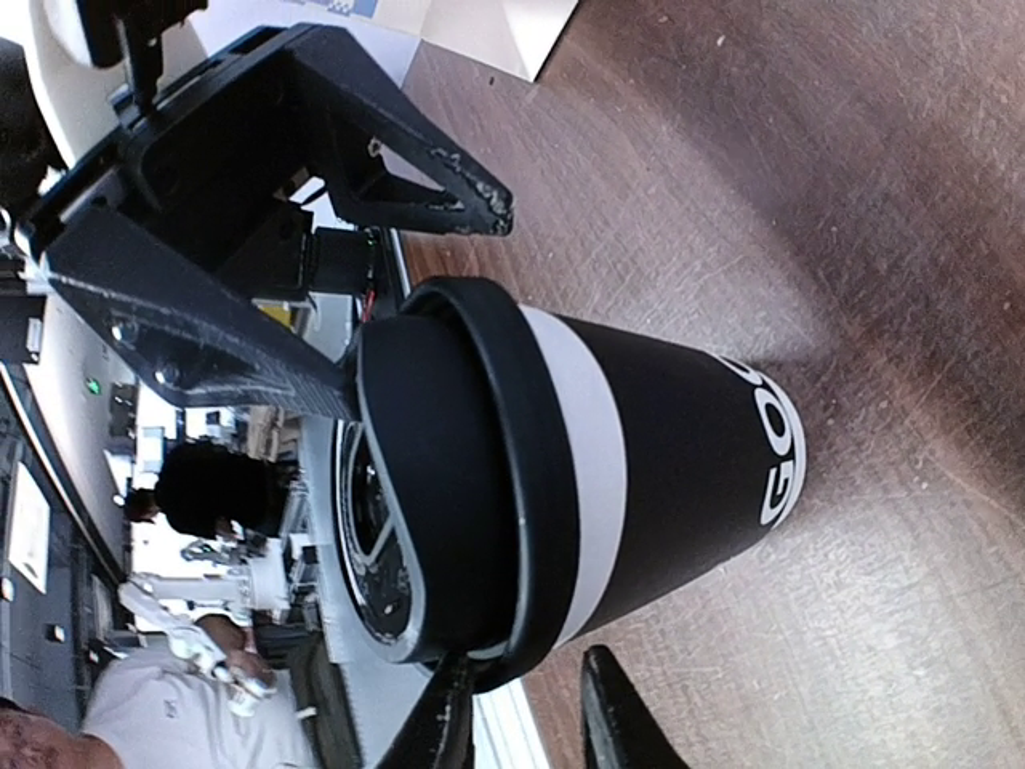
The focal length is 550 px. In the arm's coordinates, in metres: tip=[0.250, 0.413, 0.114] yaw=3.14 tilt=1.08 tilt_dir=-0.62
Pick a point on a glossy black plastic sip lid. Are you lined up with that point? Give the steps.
Glossy black plastic sip lid: pixel (457, 483)
Spot straight below the gripper: (529, 671)
Offset right in the image ≈ 0.004 m
Offset up in the image ≈ 0.038 m
Image right, in the arm's axes = (cos(yaw), sin(yaw)) = (cos(3.14), sin(3.14)) = (-1.000, 0.002)
Image up, in the arm's axes = (-sin(yaw), cos(yaw)) = (-0.002, -1.000)
Move = offset right · image right + offset up · image up = 0.004 · (-1.000, 0.002) + 0.038 · (-0.002, -1.000) = (-0.004, -0.038) m
Goal = tip + move = (0.250, 0.413) + (-0.004, -0.038) = (0.246, 0.375) m
Distance to move = √((-0.004)² + (-0.038)²) = 0.038 m
Lined up (within 0.02 m)? 0.038 ≥ 0.02, so no
